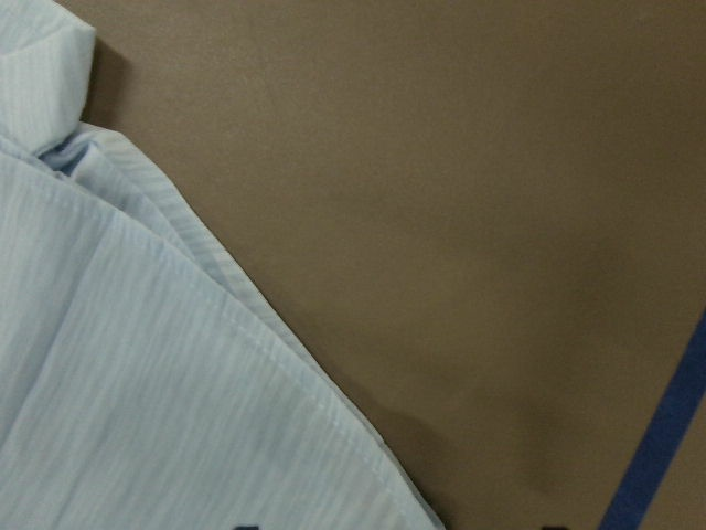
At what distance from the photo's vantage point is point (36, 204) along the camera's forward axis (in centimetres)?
18.3

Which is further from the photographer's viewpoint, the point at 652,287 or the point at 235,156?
the point at 235,156

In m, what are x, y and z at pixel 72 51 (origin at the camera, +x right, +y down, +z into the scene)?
(-0.102, -0.076, 0.183)

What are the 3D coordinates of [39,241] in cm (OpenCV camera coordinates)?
(-11.4, -0.8, 18.3)

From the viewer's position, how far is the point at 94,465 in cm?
17.7

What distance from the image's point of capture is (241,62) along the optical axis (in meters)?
0.19

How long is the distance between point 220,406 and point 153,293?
4.6 cm

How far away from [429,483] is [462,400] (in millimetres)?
28

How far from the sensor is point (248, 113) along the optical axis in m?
0.19

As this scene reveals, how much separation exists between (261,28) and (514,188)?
10.9 centimetres

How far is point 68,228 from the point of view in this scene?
181mm

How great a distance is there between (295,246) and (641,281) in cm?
11.3

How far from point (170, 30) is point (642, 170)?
17.6 cm

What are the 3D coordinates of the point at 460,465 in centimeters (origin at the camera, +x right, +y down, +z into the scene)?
(3.4, 6.4, 16.3)

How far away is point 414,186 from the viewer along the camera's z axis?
17.5 centimetres

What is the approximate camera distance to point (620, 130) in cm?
16.6

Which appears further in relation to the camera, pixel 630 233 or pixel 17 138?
pixel 17 138

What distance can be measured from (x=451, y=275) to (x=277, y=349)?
63 millimetres

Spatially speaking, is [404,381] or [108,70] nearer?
[404,381]

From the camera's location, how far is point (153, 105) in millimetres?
193

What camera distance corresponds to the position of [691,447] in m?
0.15
